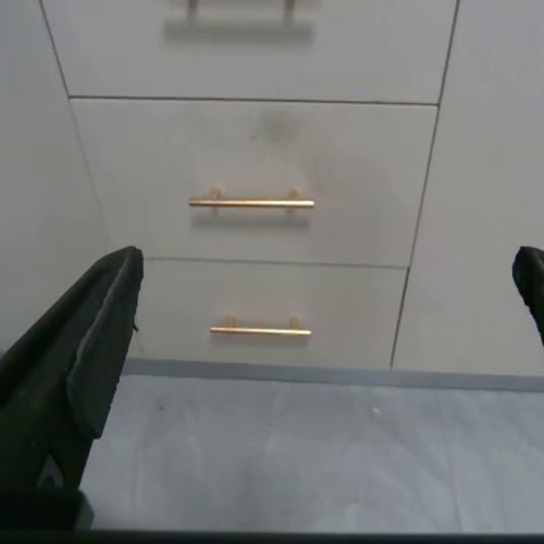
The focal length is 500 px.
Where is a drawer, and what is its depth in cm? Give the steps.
Location: (349, 50)
Edges: (58, 51), (446, 51)
Size in pixels = 446 - 58 = 388 px
True size ≈ 38.9 cm
Distance = focal length * true size / size in pixels = 500 * 38.9 / 388 = 50.1 cm
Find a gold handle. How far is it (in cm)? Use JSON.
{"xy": [222, 330], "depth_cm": 70.7}
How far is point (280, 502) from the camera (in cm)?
72.8
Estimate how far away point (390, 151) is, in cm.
54.8
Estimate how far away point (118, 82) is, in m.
0.52
